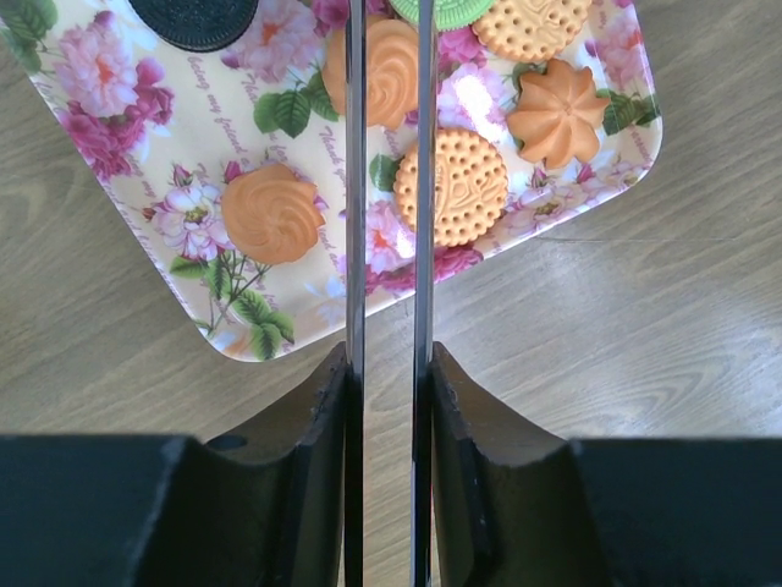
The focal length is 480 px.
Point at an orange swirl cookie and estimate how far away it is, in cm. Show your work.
Pixel: (273, 219)
Edges: (261, 168), (284, 262)
Span in the image = √((284 - 261)² + (262 - 168)²) = 97 px
Actual span ≈ 3.9 cm
Depth = focal length · actual span / span in the image = 480 · 3.9 / 97 = 19.3 cm
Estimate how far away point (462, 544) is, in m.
0.07
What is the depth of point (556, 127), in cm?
19.5
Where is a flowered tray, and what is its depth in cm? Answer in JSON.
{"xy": [166, 121], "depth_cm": 19.1}
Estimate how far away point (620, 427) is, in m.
0.26
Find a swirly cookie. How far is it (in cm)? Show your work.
Pixel: (526, 31)
Edges: (474, 31), (579, 31)
Span in the image = 579 - 474 = 105 px
Actual span ≈ 4.1 cm
Depth = focal length · actual span / span in the image = 480 · 4.1 / 105 = 18.7 cm
